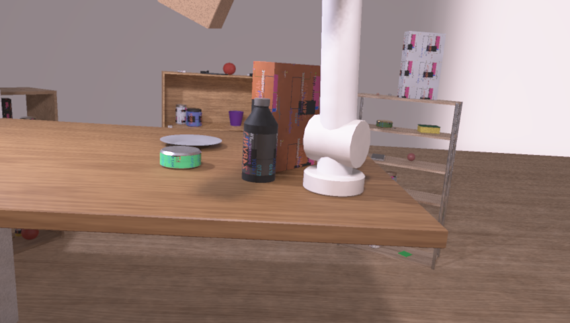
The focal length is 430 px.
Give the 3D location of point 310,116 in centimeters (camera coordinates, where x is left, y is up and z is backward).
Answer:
(-5.6, 10.1, -95.9)

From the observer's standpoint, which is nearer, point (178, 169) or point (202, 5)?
point (202, 5)

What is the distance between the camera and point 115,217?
613mm

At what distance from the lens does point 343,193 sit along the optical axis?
2.477 feet

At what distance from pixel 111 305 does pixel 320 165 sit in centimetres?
129.9

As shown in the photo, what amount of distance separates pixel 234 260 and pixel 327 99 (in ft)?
5.115

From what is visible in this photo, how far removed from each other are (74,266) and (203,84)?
3.942ft

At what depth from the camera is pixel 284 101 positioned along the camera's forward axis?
0.885m

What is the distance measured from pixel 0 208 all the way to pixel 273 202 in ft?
1.301

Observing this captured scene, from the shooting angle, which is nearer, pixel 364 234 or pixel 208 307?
pixel 364 234

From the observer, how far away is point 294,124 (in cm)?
92.3

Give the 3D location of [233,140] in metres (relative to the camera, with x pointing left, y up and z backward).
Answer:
(0.149, 0.059, -1.243)

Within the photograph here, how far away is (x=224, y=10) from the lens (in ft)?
1.566

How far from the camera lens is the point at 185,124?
2.472 metres

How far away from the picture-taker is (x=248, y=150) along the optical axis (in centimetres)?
81.2

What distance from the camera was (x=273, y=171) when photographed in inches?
32.85

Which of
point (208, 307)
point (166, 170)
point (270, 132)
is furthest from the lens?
point (208, 307)

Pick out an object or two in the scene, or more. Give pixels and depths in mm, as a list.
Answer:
- plate (191, 140): 1178 mm
- bottle (259, 144): 803 mm
- can (180, 157): 869 mm
